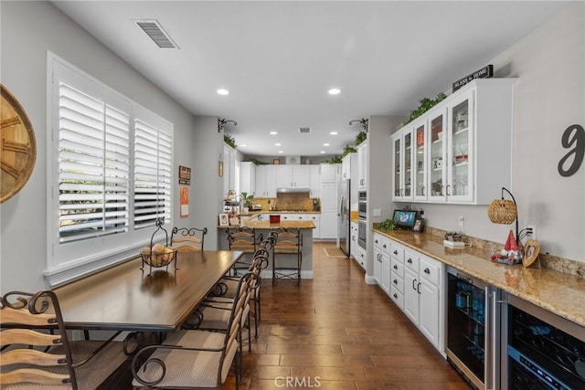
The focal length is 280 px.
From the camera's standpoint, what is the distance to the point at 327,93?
353 cm

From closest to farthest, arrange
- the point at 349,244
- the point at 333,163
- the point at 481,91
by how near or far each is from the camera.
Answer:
the point at 481,91 → the point at 349,244 → the point at 333,163

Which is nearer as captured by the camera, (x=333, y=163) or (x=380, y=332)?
(x=380, y=332)

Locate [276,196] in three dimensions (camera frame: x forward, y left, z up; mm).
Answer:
(9055, 513, -59)

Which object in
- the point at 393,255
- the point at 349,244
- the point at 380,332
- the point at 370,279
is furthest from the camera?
the point at 349,244

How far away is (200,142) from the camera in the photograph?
4586mm

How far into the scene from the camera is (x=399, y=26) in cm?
215

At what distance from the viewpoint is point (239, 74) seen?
2977 mm

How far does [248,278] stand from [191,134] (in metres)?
3.43

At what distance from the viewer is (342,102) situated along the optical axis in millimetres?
3871

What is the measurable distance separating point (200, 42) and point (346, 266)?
4716 millimetres

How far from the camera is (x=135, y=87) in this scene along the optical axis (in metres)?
2.93

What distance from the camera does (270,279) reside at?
487cm

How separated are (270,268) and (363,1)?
13.3ft

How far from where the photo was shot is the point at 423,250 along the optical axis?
8.89 feet

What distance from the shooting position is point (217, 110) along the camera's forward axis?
4.29 m

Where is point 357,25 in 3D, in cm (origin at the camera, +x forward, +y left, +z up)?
(213, -49, 128)

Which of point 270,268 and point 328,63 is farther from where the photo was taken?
point 270,268

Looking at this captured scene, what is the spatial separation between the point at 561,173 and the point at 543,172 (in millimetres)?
156

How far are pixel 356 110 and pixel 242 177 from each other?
461cm

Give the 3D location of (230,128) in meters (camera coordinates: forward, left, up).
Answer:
(5.38, 1.17, 1.27)

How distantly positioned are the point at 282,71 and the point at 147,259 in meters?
2.19

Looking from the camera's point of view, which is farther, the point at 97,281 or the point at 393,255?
the point at 393,255
